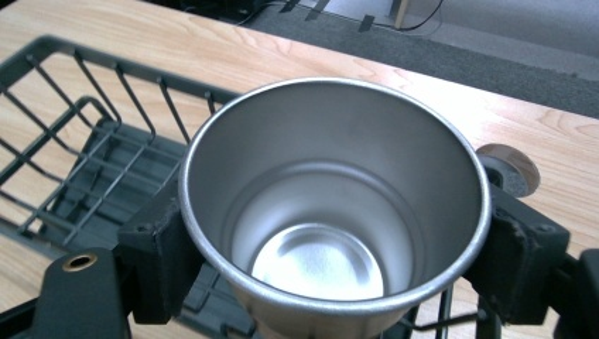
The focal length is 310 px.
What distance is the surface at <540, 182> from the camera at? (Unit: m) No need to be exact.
Roughly 0.23 meters from the viewpoint.

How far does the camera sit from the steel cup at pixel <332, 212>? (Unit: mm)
Estimated at 123 millimeters.

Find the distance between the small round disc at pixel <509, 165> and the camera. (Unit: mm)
Roughly 260 millimeters from the viewpoint.

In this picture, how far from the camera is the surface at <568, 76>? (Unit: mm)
Roughly 1268 millimeters.

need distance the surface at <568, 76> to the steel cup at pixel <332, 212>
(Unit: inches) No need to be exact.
Straight line: 65 inches.

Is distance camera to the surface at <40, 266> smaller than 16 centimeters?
No

